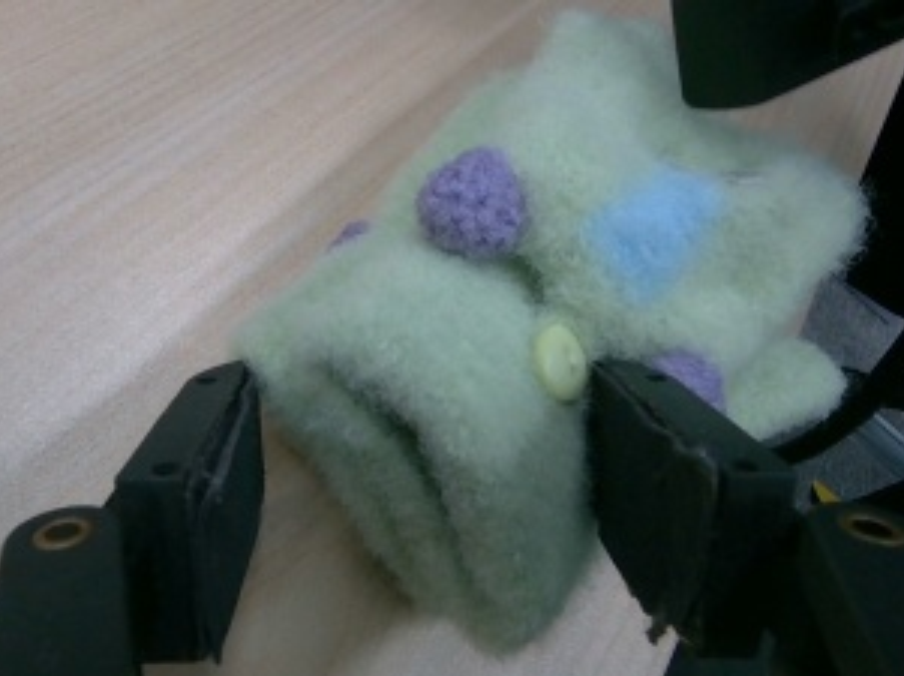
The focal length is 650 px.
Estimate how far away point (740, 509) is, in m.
0.064
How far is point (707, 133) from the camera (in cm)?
11.7
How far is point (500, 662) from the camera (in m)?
0.114
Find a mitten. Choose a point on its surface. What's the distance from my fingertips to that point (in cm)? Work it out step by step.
Where the fingertips would meet: at (431, 404), depth ~ 11.4 cm
Mitten: at (521, 347), depth ~ 9.4 cm
Ahead = object depth - fingertip depth = 9.4 - 11.4 = -2.0 cm
Right of the fingertips ~ 1.1 cm
Down from the fingertips ~ -0.9 cm
Straight-line distance = sqrt(ahead**2 + right**2 + down**2) = sqrt((-2.0)**2 + 1.1**2 + (-0.9)**2) = 2.5 cm
